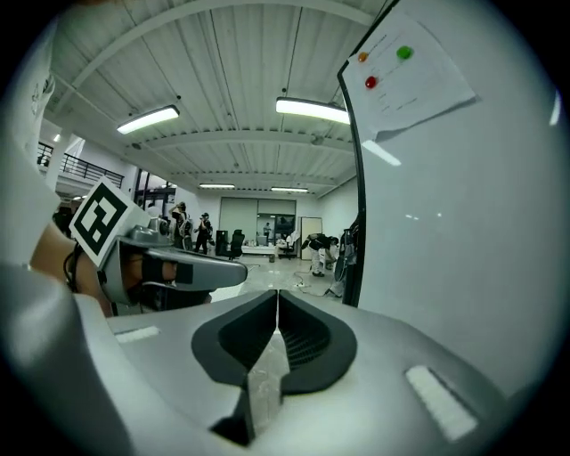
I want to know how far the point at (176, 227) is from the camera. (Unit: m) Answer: 2.91
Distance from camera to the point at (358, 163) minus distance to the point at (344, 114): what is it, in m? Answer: -0.95
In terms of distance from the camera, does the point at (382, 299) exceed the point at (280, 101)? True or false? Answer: False.
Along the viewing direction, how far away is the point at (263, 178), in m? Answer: 3.84
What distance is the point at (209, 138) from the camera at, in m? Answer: 1.93
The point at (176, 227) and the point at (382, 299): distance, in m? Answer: 3.98
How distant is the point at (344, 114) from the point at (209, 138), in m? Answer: 2.14
